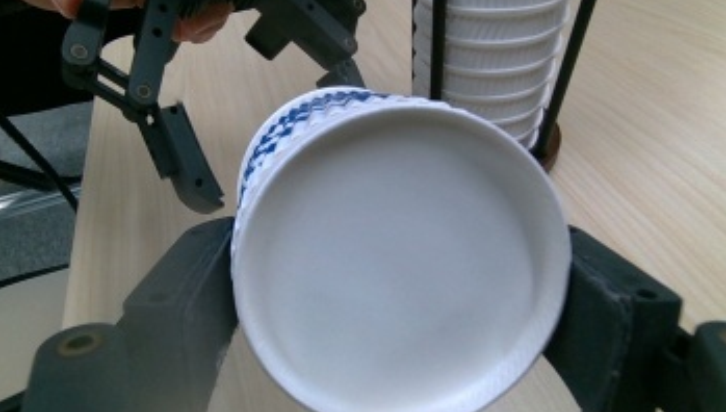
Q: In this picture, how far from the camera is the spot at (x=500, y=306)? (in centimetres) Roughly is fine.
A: 8 cm.
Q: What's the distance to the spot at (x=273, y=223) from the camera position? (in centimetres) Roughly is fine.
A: 7 cm.
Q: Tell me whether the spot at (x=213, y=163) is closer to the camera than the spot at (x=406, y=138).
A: No.
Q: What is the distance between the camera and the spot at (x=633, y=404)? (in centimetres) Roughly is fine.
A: 7 cm.
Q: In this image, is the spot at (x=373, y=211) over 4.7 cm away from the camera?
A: Yes.
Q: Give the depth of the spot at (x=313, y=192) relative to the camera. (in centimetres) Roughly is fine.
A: 7 cm.
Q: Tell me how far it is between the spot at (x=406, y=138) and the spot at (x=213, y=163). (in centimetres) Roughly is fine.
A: 26 cm.
